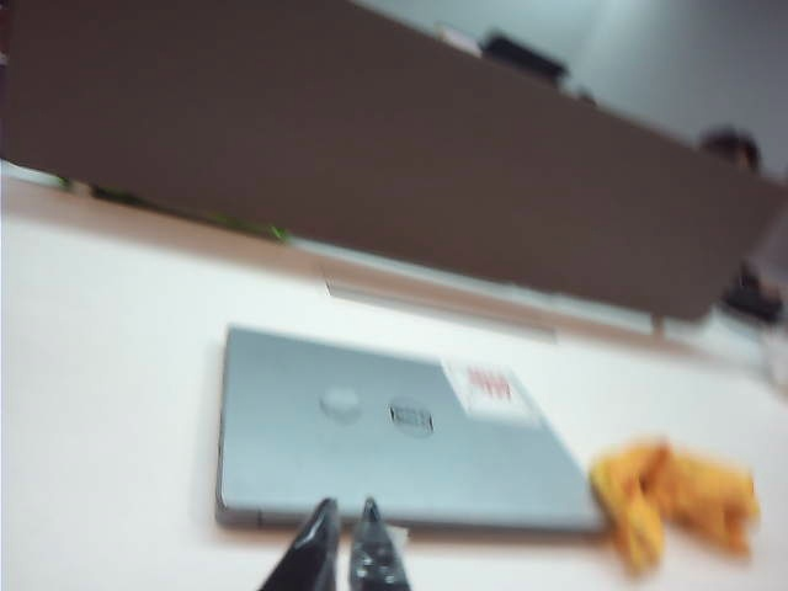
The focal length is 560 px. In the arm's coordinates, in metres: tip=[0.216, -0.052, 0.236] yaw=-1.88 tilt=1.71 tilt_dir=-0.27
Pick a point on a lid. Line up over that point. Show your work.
Lid: at (395, 431)
Spot straight below the gripper: below the image
Gap right in the image ≈ 0.060 m
Gap up in the image ≈ 0.322 m
Image right, in the arm's axes = (cos(yaw), sin(yaw)) = (cos(-1.88), sin(-1.88)) = (-0.304, -0.953)
Image up, in the arm's axes = (-sin(yaw), cos(yaw)) = (0.953, -0.304)
Move = gap right × image right + gap up × image up = 0.060 × (-0.304, -0.953) + 0.322 × (0.953, -0.304) = (0.289, -0.155) m
Target = tip + move = (0.216, -0.052) + (0.289, -0.155) = (0.505, -0.207) m
Length of the move = √(0.289² + (-0.155)²) = 0.328 m
Lined up to begin with (within 0.02 m)? 0.328 ≥ 0.02, so no
